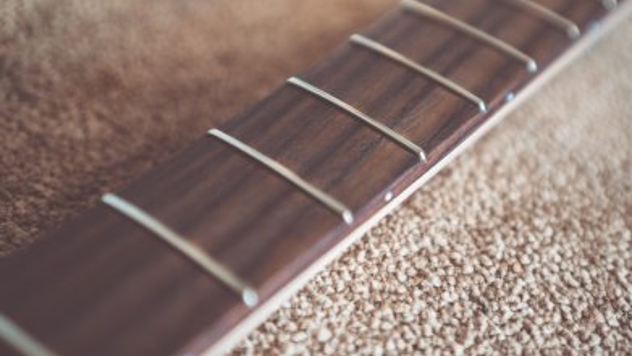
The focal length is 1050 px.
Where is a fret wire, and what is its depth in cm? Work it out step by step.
Position in the image: (185, 248)
Opposite edges: (105, 194), (257, 300)
Apparent span = √((257 - 105)² + (300 - 194)²) = 185 px
True span ≈ 4.5 cm
Distance = focal length × true span / apparent span = 1050 × 4.5 / 185 = 25.5 cm
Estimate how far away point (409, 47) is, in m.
0.316
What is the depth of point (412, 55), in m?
0.313
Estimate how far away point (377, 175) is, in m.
0.276
